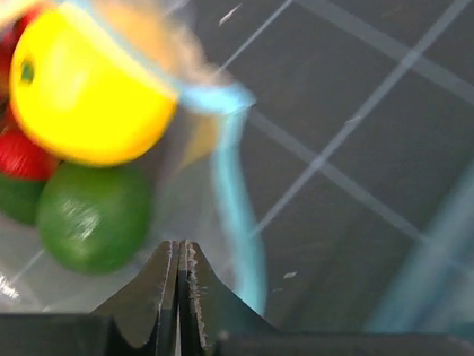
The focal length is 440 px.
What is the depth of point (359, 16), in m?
0.34
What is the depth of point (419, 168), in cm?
29.4
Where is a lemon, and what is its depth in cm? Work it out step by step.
Position in the image: (89, 104)
Endpoints: (19, 40), (144, 152)
Apparent size = √((144 − 19)² + (152 − 40)²) = 168 px
Real size ≈ 7.7 cm
Depth = focal length × real size ÷ apparent size = 440 × 7.7 ÷ 168 = 20.2 cm
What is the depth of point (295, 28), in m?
0.34
